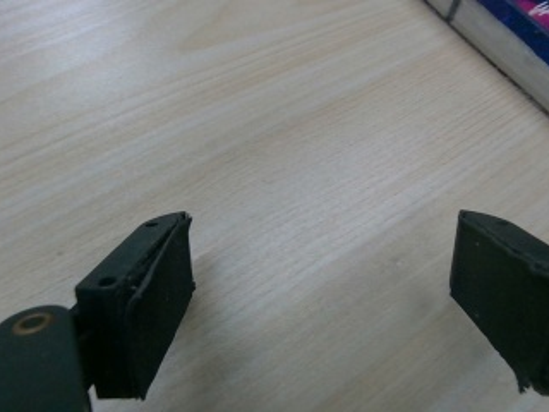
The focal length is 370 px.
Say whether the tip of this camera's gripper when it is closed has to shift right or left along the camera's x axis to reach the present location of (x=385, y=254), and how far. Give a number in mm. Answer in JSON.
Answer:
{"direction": "right", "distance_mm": 19}

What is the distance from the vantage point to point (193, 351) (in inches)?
4.05

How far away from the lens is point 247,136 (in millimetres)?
134

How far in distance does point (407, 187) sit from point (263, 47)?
0.269 ft

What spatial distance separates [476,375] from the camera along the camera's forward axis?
10.0 centimetres

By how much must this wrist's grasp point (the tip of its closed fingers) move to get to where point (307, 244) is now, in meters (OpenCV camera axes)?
(-0.005, 0.004, 0.004)

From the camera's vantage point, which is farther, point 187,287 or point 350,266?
point 350,266

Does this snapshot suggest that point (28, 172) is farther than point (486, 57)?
No

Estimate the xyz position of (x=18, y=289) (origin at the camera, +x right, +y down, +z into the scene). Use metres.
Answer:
(-0.073, 0.024, 0.110)

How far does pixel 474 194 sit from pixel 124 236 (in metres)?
0.116

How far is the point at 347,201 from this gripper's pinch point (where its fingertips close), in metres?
0.016

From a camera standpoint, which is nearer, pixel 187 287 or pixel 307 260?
pixel 187 287

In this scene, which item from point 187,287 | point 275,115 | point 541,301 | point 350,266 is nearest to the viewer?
point 541,301

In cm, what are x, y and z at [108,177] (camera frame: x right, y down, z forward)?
(-5.5, -0.9, 12.6)

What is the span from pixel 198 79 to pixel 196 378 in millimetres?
105

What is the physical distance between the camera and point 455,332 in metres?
0.105

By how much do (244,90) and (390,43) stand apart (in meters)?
0.066

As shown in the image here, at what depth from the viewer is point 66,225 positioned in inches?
4.66

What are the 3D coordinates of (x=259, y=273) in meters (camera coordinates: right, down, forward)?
(-0.004, 0.020, 0.112)

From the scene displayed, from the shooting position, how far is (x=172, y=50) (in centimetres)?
15.1

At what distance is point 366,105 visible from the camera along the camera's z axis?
0.461 feet

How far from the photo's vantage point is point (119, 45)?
0.152m

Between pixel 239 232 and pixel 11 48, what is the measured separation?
0.392ft

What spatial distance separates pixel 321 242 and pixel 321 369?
0.037 metres

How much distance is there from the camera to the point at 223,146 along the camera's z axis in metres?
0.132

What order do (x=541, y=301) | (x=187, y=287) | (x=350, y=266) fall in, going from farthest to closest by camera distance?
1. (x=350, y=266)
2. (x=187, y=287)
3. (x=541, y=301)

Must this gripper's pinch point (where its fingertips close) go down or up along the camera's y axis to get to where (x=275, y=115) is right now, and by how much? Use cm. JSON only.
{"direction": "up", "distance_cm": 4.1}
